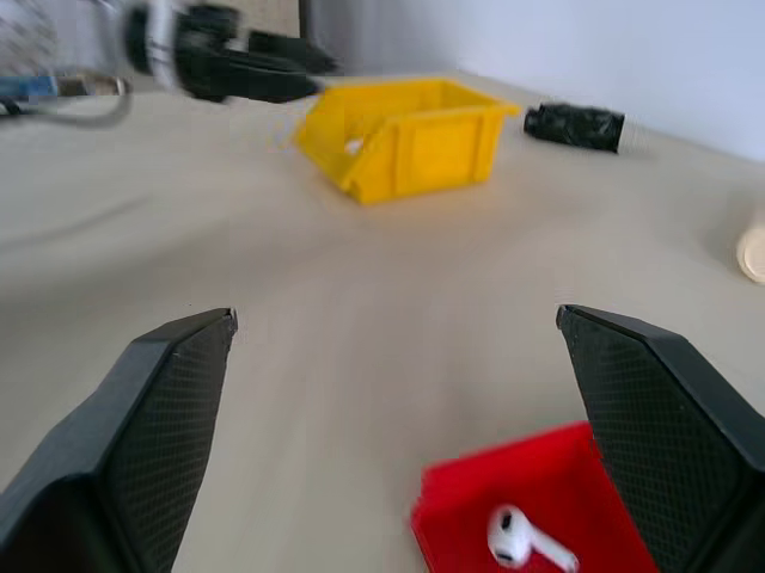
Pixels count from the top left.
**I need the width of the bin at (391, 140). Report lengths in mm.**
192 mm.

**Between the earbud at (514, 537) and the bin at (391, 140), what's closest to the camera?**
The earbud.

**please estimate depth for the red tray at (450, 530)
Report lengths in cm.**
18.9 cm.

